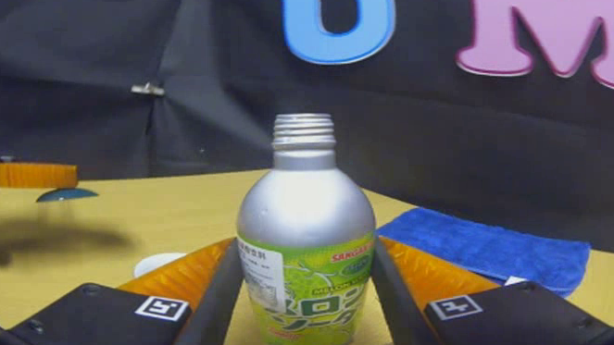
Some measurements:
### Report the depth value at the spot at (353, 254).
117 millimetres

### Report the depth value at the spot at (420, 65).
431 millimetres

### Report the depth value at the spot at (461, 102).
407 millimetres

